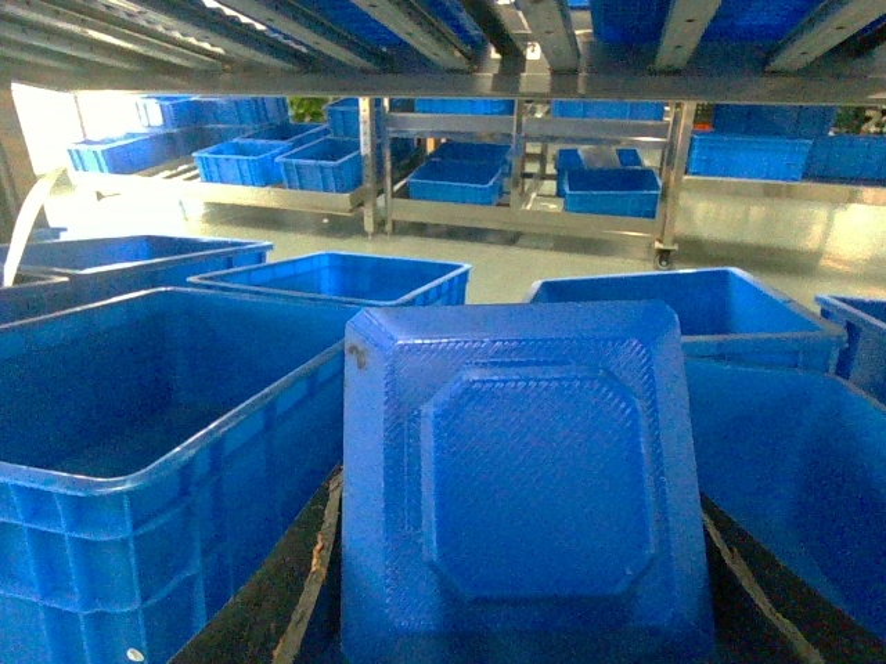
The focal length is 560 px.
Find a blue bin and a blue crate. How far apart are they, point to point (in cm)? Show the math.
Blue bin: pixel (362, 280), depth: about 114.5 cm
Blue crate: pixel (490, 414), depth: about 6.6 cm
Offset in the image plane: about 24.2 cm
Depth offset = 114.5 - 6.6 = 107.9 cm
Straight-line distance = sqrt(offset in the image plane^2 + depth offset^2) = sqrt(24.2^2 + 107.9^2) = 110.6 cm
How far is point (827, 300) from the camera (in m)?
0.90
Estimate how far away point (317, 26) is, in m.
0.73
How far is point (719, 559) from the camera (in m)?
0.07
